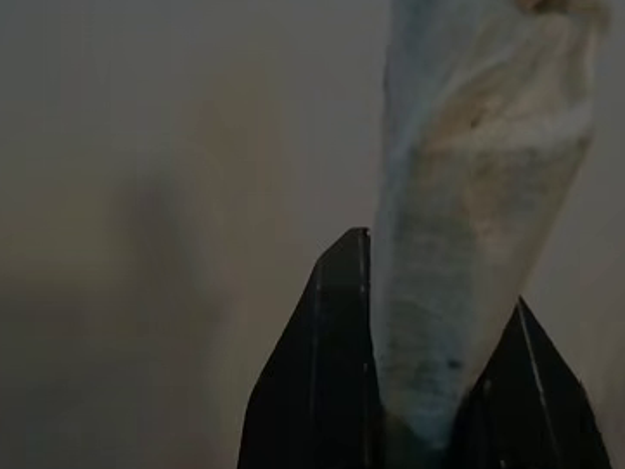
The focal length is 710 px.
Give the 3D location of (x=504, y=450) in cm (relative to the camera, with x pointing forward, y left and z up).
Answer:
(6.5, -1.8, -2.0)

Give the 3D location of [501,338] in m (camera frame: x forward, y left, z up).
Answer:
(0.074, -0.020, -0.011)

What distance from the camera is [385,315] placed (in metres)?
0.067

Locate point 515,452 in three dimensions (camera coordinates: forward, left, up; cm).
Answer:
(6.5, -1.9, -2.0)

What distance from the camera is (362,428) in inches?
2.65

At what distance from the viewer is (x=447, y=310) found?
0.210ft

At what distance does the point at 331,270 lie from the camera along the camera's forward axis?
84 mm

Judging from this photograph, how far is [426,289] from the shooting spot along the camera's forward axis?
0.063 m

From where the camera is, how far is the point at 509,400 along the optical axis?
0.068m

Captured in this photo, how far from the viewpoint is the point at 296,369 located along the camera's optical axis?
0.074 m

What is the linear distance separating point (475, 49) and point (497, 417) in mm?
35

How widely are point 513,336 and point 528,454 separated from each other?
0.044 ft

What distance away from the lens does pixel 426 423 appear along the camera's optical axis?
0.235ft

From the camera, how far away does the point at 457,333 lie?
6.5cm
